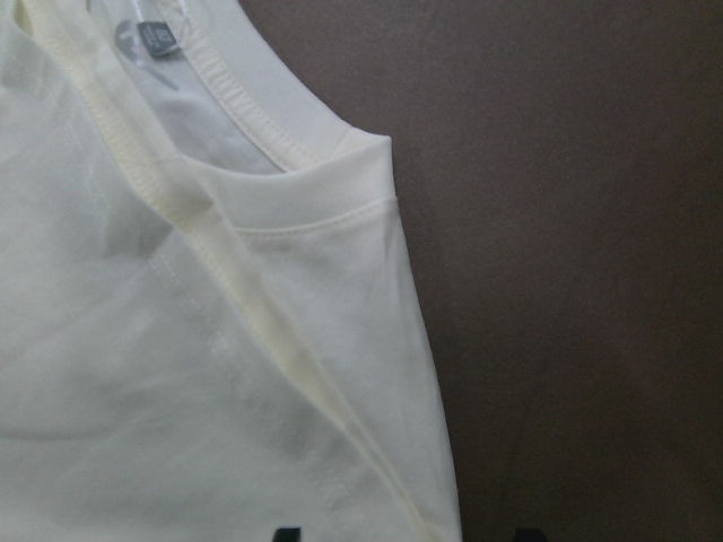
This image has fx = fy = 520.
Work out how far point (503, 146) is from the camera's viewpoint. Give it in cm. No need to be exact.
about 18 centimetres
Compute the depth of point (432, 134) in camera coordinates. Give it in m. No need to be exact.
about 0.19 metres
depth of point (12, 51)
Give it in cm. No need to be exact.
about 21 centimetres
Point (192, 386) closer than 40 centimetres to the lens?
yes
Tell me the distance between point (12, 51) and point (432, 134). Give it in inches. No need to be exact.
about 7 inches
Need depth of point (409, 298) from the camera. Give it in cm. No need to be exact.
about 18 centimetres
